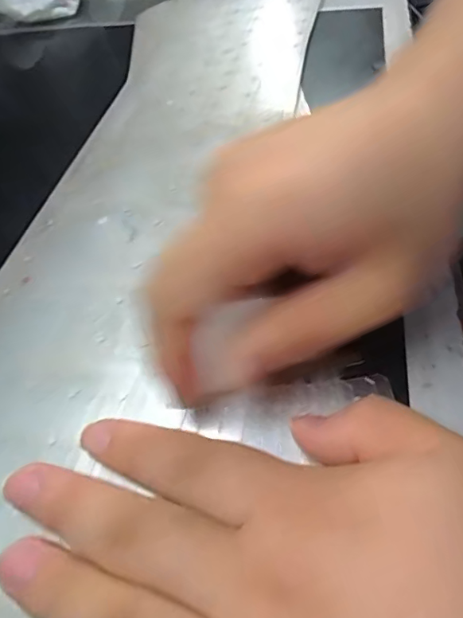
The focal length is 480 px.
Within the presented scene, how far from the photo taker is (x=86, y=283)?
0.731 feet

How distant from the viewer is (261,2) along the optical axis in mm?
353

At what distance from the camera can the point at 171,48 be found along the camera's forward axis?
0.331m

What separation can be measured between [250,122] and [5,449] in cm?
19.2

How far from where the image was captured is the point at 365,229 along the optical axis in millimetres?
125

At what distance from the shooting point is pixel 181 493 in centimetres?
14.3

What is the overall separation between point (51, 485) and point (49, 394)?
0.137 ft

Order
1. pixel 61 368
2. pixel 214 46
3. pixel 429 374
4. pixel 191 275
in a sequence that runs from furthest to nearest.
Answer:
1. pixel 214 46
2. pixel 61 368
3. pixel 429 374
4. pixel 191 275

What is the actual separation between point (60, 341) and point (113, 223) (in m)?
0.063

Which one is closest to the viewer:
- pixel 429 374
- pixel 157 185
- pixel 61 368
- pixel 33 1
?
pixel 429 374

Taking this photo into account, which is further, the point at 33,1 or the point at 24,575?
the point at 33,1

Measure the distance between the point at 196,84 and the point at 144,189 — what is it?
0.317 feet

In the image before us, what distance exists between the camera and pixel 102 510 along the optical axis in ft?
0.481

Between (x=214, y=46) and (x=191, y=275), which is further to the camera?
(x=214, y=46)

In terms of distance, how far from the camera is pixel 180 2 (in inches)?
14.93

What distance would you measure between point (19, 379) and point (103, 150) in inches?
5.43

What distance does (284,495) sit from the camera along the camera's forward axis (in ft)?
0.430

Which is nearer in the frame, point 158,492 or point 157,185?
point 158,492

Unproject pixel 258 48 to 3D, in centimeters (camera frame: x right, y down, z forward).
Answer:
(1.9, -18.1, 31.4)

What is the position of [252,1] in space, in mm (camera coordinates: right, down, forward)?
(17, -245, 357)

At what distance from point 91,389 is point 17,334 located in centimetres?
4.9

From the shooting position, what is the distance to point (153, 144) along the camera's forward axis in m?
0.267

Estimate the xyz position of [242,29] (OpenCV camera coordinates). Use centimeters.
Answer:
(0.9, -20.7, 33.5)
